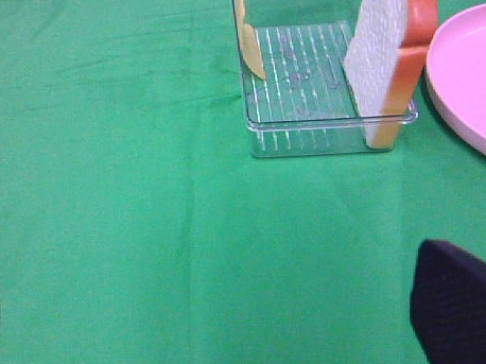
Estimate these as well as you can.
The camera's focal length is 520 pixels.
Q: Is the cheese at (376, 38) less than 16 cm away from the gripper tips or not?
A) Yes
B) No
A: B
